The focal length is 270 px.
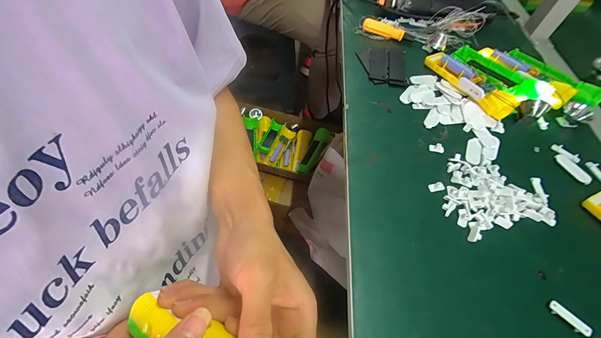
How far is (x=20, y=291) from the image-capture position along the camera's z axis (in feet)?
0.52

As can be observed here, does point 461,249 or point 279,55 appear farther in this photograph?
point 279,55

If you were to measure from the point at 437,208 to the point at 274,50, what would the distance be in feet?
3.92

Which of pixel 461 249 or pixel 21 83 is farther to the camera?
pixel 461 249

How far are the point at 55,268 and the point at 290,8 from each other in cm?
96.4

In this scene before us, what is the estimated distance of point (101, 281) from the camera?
0.666 ft

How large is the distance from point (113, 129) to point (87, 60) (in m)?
0.04

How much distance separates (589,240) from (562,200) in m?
0.06

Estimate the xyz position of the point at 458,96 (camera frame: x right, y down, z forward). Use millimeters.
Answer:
(260, -119, 451)

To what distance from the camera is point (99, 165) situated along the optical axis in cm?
18.1

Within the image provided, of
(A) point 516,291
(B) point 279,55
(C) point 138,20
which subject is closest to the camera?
(C) point 138,20

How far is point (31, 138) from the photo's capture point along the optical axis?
5.74 inches

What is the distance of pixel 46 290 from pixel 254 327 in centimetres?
13.3

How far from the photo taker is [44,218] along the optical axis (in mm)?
159

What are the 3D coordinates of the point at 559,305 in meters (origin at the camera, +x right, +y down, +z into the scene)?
(0.266, 0.140, 0.280)

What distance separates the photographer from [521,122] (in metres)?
0.43

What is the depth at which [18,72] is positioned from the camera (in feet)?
0.44

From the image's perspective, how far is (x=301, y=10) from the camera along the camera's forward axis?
3.043 ft

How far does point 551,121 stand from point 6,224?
0.65 metres

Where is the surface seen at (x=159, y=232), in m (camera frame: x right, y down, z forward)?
(-0.124, 0.056, 0.240)

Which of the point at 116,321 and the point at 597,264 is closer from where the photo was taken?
the point at 116,321

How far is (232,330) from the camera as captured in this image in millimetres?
187

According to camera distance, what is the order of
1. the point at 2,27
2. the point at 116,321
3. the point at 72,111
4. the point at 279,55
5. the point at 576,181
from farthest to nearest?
the point at 279,55 → the point at 576,181 → the point at 116,321 → the point at 72,111 → the point at 2,27
